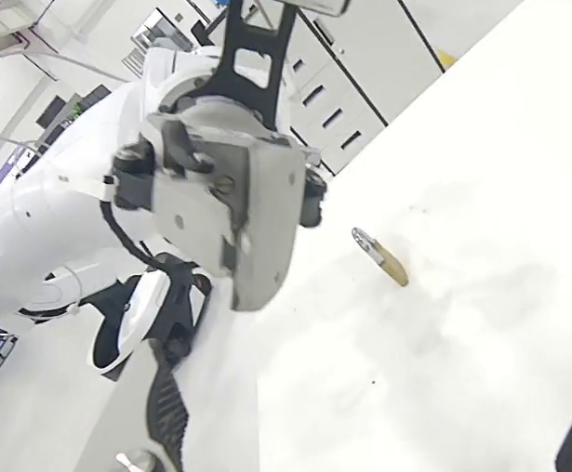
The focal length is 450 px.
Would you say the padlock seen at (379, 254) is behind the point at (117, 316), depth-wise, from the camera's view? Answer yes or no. no
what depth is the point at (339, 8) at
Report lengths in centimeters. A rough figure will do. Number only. 21
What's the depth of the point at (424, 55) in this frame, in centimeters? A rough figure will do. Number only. 242
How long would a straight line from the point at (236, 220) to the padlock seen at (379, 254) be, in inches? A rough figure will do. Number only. 10
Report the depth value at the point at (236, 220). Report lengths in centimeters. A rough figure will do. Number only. 16
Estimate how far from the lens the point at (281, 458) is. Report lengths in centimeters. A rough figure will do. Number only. 37
